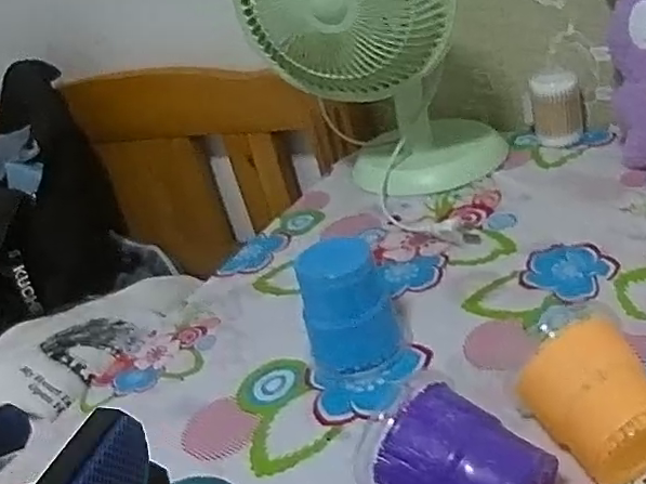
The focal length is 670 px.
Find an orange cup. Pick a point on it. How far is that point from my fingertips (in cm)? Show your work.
Where the fingertips would meet: at (427, 410), depth ≈ 12.9 cm
Orange cup: at (585, 381), depth ≈ 32.0 cm
Forward = object depth - fingertip depth = 32.0 - 12.9 = 19.1 cm
Right of the fingertips ≈ 8.1 cm
Down from the fingertips ≈ 4.1 cm
Distance = √(forward² + right² + down²) = √(19.1² + 8.1² + 4.1²) = 21.1 cm
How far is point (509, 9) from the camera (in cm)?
72.3
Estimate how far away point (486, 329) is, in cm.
46.8
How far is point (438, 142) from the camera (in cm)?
73.8
